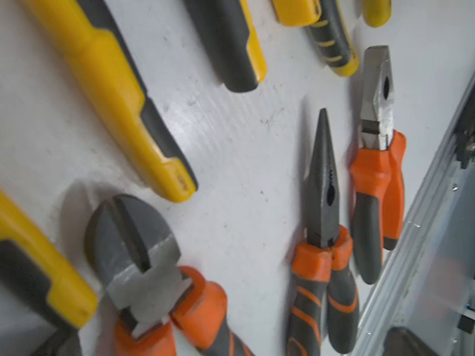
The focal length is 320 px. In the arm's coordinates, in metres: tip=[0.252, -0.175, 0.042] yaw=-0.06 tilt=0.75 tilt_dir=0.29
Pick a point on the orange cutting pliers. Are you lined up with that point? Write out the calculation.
Orange cutting pliers: pixel (148, 294)
Where the gripper would land if lowered vertically: (180, 305)
Error right in the picture ≈ -0.010 m
Error up in the picture ≈ 0.007 m
Picture right, in the arm's axes = (cos(yaw), sin(yaw)) = (cos(-0.06), sin(-0.06)) = (0.998, -0.060)
Picture up, in the arm's axes = (-sin(yaw), cos(yaw)) = (0.060, 0.998)
Move = error right × picture right + error up × picture up = -0.010 × (0.998, -0.060) + 0.007 × (0.060, 0.998) = (-0.010, 0.008) m
New position = tip + move = (0.252, -0.175) + (-0.010, 0.008) = (0.242, -0.167) m
Length of the move = √((-0.010)² + 0.008²) = 0.013 m
Lined up (within 0.02 m)? 0.013 < 0.02, so yes
